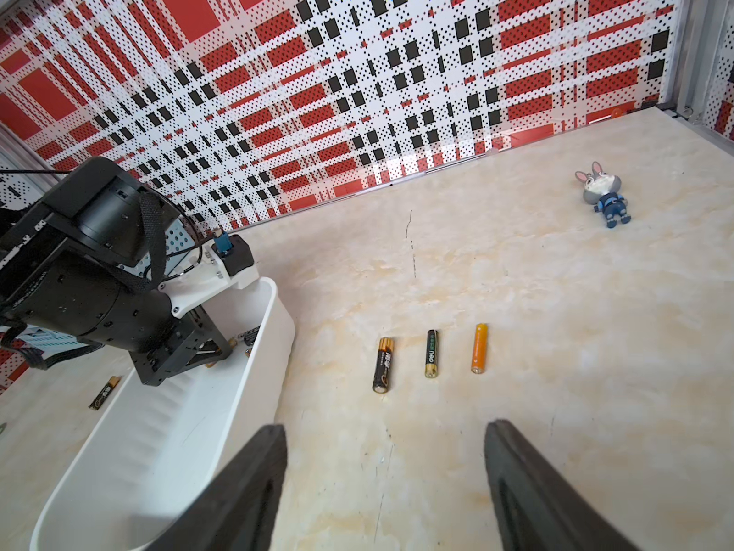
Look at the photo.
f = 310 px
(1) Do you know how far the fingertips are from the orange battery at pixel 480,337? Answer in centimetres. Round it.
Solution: 20cm
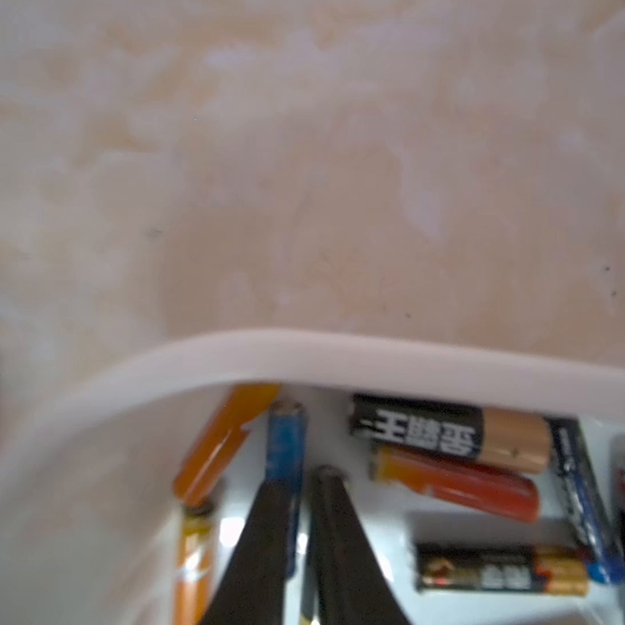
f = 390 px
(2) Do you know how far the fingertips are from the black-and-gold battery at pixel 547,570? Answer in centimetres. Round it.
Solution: 7cm
